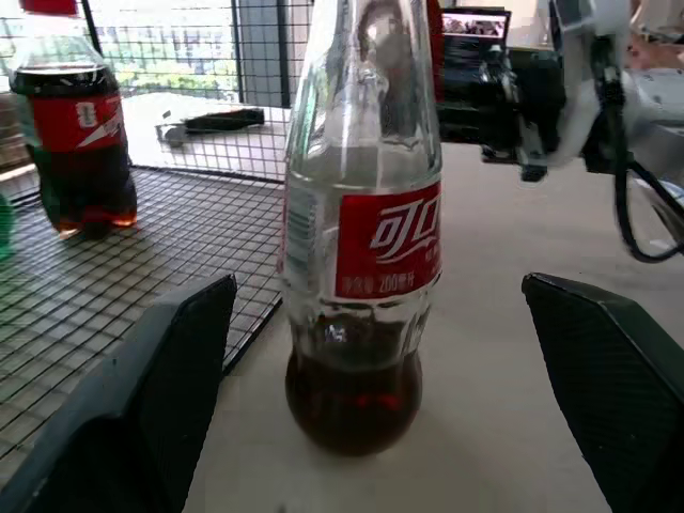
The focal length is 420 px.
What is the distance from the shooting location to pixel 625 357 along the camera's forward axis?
6.6 centimetres

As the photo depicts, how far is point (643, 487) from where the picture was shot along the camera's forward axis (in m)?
0.06

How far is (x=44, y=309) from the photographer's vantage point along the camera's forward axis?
9.30 inches

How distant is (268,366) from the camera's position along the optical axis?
205 millimetres

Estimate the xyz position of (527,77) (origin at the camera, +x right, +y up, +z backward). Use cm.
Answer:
(9.9, 9.6, -22.5)

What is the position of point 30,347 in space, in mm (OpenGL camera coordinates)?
(-156, -46, -209)

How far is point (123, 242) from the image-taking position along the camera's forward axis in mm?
308

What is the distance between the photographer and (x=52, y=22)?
0.833 feet

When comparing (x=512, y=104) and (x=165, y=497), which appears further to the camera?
(x=512, y=104)

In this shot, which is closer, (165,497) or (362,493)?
(165,497)

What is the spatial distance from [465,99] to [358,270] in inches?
6.46

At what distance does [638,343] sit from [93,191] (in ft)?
1.04

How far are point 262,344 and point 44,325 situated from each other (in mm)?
120

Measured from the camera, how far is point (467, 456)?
16.7 cm

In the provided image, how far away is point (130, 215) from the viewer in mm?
322

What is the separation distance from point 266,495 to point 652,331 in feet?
0.45

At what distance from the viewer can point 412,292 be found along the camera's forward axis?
0.14 meters

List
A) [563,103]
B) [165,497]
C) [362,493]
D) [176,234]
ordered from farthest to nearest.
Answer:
[176,234] → [563,103] → [362,493] → [165,497]

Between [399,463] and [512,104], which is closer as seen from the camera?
[399,463]

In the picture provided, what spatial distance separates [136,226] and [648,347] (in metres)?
0.34

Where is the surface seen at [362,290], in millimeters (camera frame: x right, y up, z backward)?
(6, -11, -132)

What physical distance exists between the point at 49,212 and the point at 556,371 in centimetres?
32.9

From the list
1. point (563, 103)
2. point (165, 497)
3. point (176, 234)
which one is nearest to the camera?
point (165, 497)
